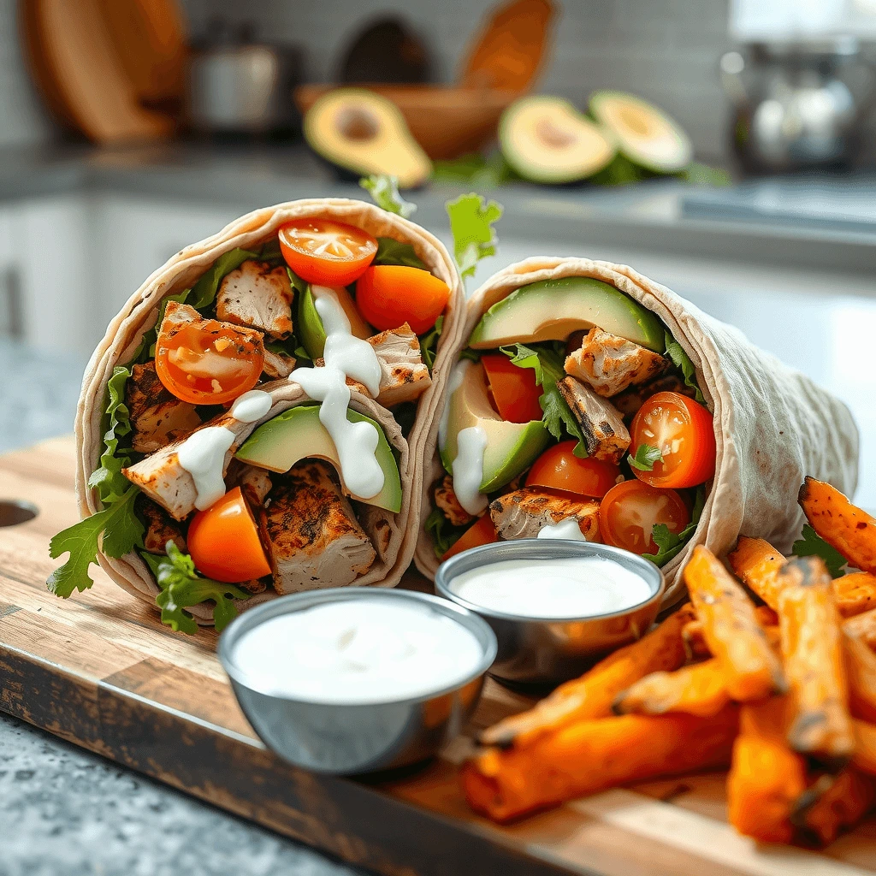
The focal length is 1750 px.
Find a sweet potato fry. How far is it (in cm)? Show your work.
Pixel: (595, 759)
Opposite edges: (464, 790), (737, 725)
Size in pixels = sqrt((737 - 464)^2 + (790 - 725)^2) = 281 px
Physical size ≈ 7.2 cm
Depth = focal length * physical size / size in pixels = 1750 * 7.2 / 281 = 44.8 cm
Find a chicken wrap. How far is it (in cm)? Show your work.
Pixel: (618, 423)
Opposite edges: (446, 405), (856, 446)
Size in pixels = sqrt((856 - 446)^2 + (446 - 405)^2) = 412 px
Physical size ≈ 13.1 cm
Depth = focal length * physical size / size in pixels = 1750 * 13.1 / 412 = 55.6 cm
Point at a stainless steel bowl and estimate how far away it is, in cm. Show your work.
Pixel: (356, 721)
Opposite edges: (234, 692), (476, 700)
Size in pixels = sqrt((476 - 234)^2 + (700 - 692)^2) = 242 px
Physical size ≈ 6.2 cm
Depth = focal length * physical size / size in pixels = 1750 * 6.2 / 242 = 44.8 cm
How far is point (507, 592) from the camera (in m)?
0.50
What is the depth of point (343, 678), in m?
0.45
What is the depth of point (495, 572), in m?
0.52
